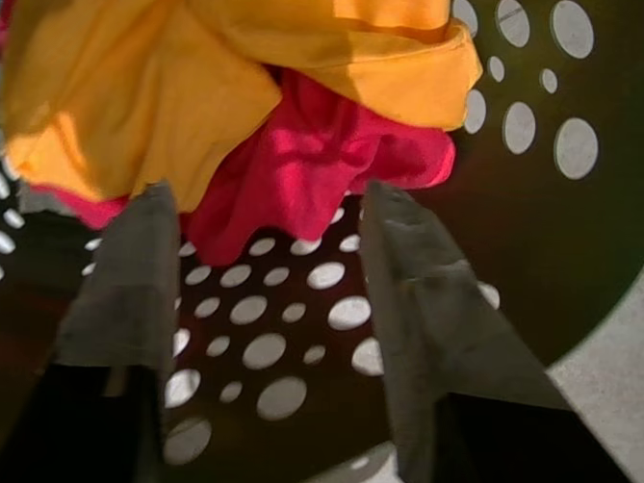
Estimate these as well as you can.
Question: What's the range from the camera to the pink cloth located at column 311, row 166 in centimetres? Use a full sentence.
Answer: The pink cloth located at column 311, row 166 is at a depth of 28.8cm.

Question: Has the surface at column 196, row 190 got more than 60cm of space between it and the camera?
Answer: nope

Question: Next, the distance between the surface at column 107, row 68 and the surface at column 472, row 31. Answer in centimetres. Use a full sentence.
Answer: The vector from the surface at column 107, row 68 to the surface at column 472, row 31 has a length of 15.3cm.

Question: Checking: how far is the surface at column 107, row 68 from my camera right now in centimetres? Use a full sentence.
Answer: The distance from the camera to the surface at column 107, row 68 is 25.5cm.

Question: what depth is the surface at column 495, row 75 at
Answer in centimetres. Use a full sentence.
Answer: In this image, the depth of the surface at column 495, row 75 is roughly 26.1cm.

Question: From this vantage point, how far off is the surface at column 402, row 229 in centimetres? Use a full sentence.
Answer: The surface at column 402, row 229 lies at roughly 12.6cm from the camera.

